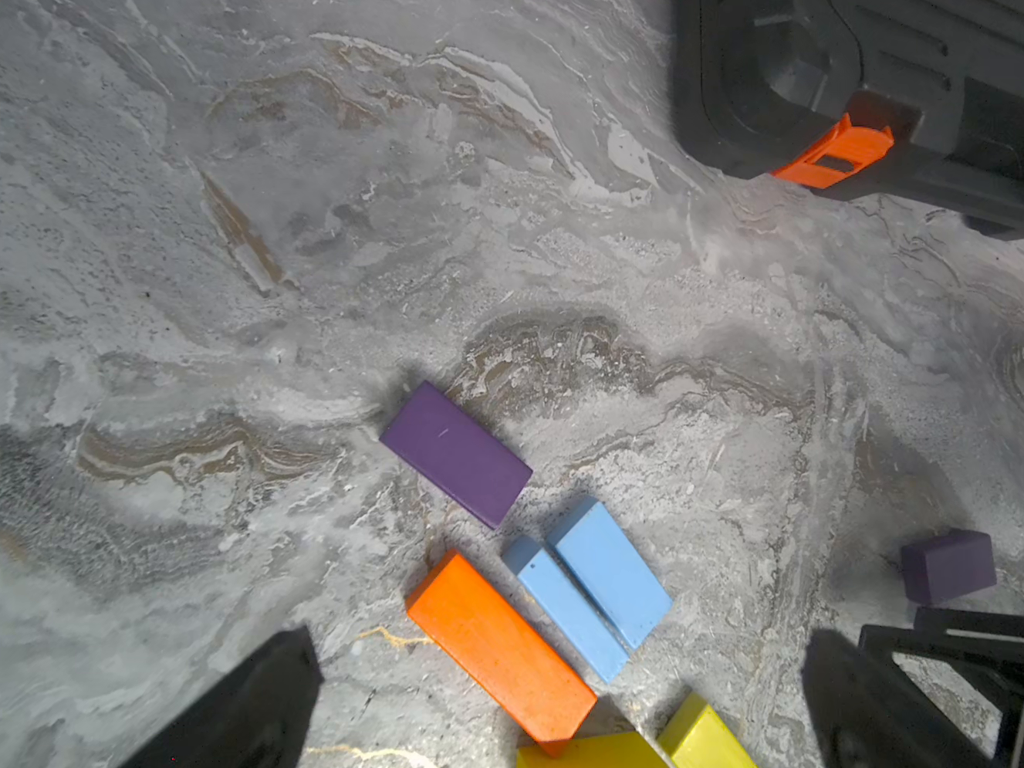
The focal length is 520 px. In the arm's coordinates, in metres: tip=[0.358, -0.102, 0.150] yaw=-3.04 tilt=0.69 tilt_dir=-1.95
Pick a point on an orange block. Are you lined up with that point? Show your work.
Orange block: at (464, 614)
Going straight down, the gripper lands at: (443, 539)
Gap right in the image ≈ 0.006 m
Gap up in the image ≈ -0.026 m
Image right, in the arm's axes = (cos(yaw), sin(yaw)) = (cos(-3.04), sin(-3.04)) = (-0.995, -0.101)
Image up, in the arm's axes = (-sin(yaw), cos(yaw)) = (0.101, -0.995)
Move = gap right * image right + gap up * image up = 0.006 * (-0.995, -0.101) + (-0.026) * (0.101, -0.995) = (-0.009, 0.025) m
Target = tip + move = (0.358, -0.102) + (-0.009, 0.025) = (0.349, -0.077) m
Length of the move = sqrt((-0.009)^2 + 0.025^2) = 0.027 m
Lined up (within 0.02 m)? 0.027 >= 0.02, so no
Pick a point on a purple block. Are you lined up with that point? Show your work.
Purple block: at (434, 434)
Going straight down, the gripper lands at: (443, 539)
Gap right in the image ≈ -0.008 m
Gap up in the image ≈ 0.041 m
Image right, in the arm's axes = (cos(yaw), sin(yaw)) = (cos(-3.04), sin(-3.04)) = (-0.995, -0.101)
Image up, in the arm's axes = (-sin(yaw), cos(yaw)) = (0.101, -0.995)
Move = gap right * image right + gap up * image up = -0.008 * (-0.995, -0.101) + 0.041 * (0.101, -0.995) = (0.012, -0.040) m
Target = tip + move = (0.358, -0.102) + (0.012, -0.040) = (0.370, -0.142) m
Length of the move = sqrt(0.012^2 + (-0.040)^2) = 0.042 m
Lined up (within 0.02 m)? 0.042 >= 0.02, so no
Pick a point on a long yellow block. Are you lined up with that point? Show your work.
Long yellow block: at (706, 752)
Going straight down, the gripper lands at: (443, 539)
Gap right in the image ≈ 0.121 m
Gap up in the image ≈ -0.096 m
Image right, in the arm's axes = (cos(yaw), sin(yaw)) = (cos(-3.04), sin(-3.04)) = (-0.995, -0.101)
Image up, in the arm's axes = (-sin(yaw), cos(yaw)) = (0.101, -0.995)
Move = gap right * image right + gap up * image up = 0.121 * (-0.995, -0.101) + (-0.096) * (0.101, -0.995) = (-0.130, 0.083) m
Target = tip + move = (0.358, -0.102) + (-0.130, 0.083) = (0.228, -0.019) m
Length of the move = sqrt((-0.130)^2 + 0.083^2) = 0.154 m
Lined up (within 0.02 m)? 0.154 >= 0.02, so no
